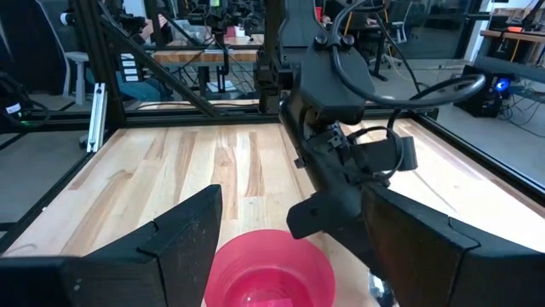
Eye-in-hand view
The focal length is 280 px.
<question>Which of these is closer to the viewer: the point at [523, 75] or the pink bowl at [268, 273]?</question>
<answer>It's the pink bowl at [268, 273].</answer>
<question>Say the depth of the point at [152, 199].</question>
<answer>Somewhere near 41.3 centimetres.</answer>
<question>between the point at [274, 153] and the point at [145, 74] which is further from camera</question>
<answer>The point at [145, 74], by depth.</answer>
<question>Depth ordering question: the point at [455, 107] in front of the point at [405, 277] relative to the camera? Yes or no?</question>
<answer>no</answer>
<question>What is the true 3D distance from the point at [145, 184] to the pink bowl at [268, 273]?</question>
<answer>~26.0 centimetres</answer>
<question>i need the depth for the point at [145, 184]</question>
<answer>Roughly 44.9 centimetres.</answer>
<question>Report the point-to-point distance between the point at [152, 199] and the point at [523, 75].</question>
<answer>About 368.3 centimetres.</answer>
